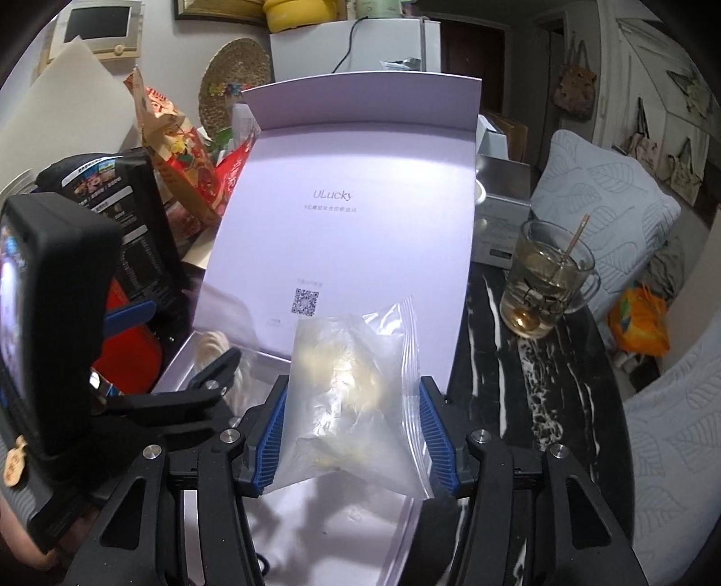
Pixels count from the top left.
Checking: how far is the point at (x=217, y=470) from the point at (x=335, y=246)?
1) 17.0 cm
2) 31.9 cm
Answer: 1
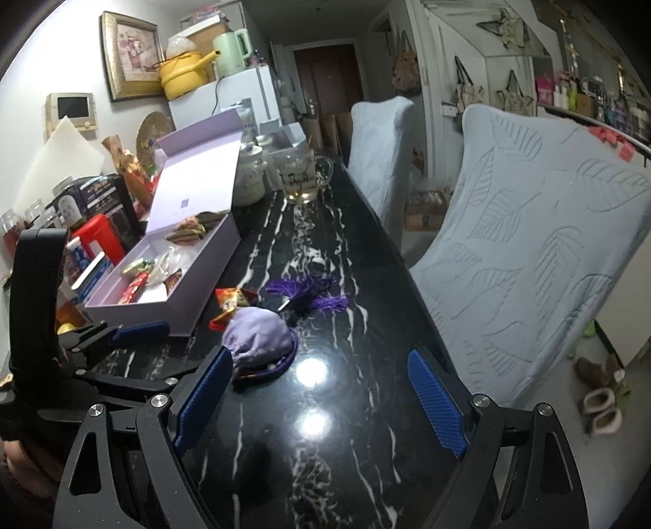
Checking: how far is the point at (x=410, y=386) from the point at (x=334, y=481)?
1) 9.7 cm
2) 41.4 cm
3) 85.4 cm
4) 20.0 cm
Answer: 1
